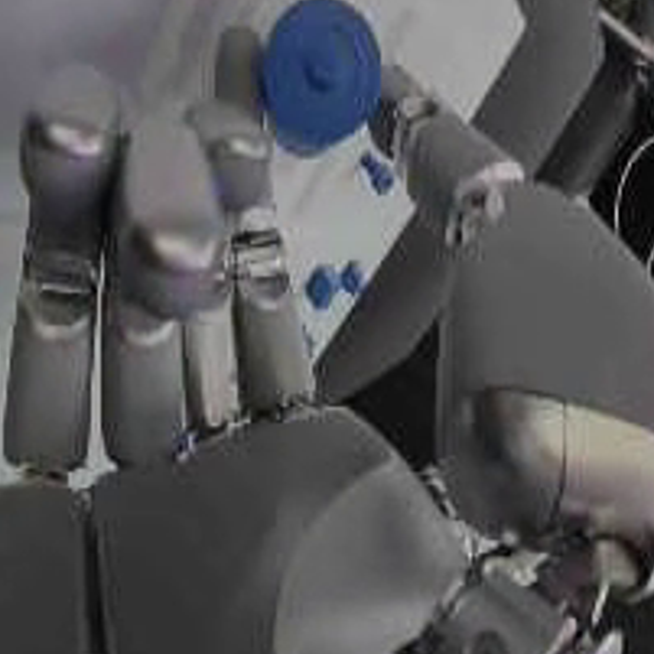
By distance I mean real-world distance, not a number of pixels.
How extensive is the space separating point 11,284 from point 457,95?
27.3 cm

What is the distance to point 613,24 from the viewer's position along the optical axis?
92.1 centimetres

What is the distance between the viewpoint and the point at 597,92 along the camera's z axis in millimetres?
1084

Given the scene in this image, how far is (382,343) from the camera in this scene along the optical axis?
0.64 metres

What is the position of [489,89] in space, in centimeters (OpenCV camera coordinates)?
(13.3, -14.5, 31.0)

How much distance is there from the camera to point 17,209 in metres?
0.13

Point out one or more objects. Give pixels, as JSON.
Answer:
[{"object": "blue disc", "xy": [323, 73]}]

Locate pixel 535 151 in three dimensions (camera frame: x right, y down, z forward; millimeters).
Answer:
(292, -180, 542)

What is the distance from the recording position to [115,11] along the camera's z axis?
0.10m

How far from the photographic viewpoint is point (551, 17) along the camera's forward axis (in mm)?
309

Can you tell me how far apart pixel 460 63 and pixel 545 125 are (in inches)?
13.19

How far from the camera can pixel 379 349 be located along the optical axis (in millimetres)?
647

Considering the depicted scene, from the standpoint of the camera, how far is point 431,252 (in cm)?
48.9

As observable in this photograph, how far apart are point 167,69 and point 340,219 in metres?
0.16
